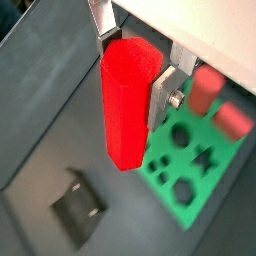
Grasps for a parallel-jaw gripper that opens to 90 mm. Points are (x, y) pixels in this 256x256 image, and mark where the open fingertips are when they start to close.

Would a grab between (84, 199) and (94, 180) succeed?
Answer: Yes

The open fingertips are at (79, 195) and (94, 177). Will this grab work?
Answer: Yes

